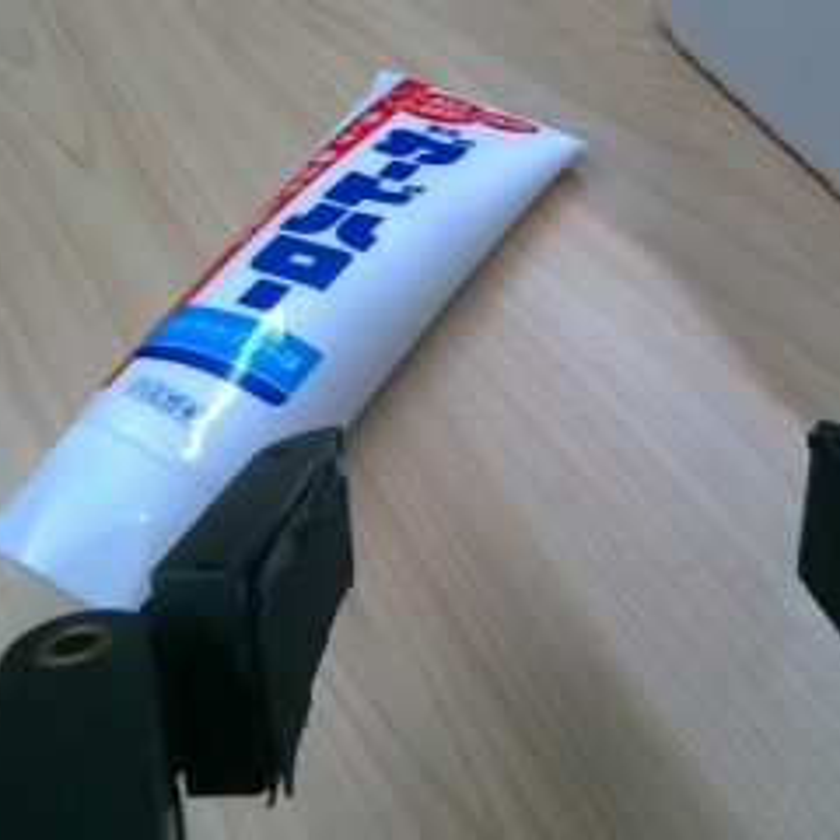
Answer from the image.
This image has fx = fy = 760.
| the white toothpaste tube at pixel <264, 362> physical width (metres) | 0.040 |
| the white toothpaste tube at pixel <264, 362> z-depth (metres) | 0.140 |
